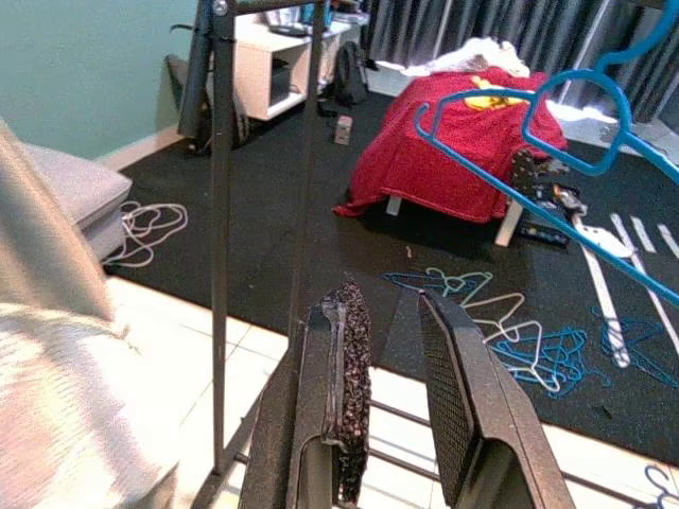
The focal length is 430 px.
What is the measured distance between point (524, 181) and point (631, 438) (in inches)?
27.66

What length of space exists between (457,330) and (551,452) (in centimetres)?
2.5

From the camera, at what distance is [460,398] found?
2.99 inches

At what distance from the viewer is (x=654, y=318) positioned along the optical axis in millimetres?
1429

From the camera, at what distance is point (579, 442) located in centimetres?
100.1

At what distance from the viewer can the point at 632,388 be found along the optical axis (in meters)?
1.159

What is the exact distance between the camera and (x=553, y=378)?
1146mm

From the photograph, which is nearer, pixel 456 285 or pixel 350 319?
pixel 350 319

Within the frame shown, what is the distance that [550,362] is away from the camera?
3.909ft

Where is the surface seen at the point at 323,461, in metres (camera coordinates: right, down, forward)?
(-0.003, 0.034, 0.071)

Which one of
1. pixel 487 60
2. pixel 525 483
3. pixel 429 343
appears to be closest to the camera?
pixel 525 483

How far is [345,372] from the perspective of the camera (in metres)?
0.078

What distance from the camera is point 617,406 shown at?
110.3 cm

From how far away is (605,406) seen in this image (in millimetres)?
1097

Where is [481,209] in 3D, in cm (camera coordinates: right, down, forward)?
(45.4, -13.5, 138.9)

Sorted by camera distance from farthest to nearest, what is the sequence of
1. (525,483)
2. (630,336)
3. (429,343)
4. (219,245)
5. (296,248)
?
(630,336) > (296,248) > (219,245) > (429,343) > (525,483)

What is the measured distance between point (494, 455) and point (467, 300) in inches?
52.88

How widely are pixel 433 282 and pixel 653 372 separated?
656 millimetres

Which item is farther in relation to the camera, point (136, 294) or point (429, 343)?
point (136, 294)

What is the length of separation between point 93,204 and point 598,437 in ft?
4.213

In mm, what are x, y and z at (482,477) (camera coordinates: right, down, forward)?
(23, 37, 71)

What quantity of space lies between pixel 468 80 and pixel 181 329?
134.5cm

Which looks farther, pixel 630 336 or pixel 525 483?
pixel 630 336
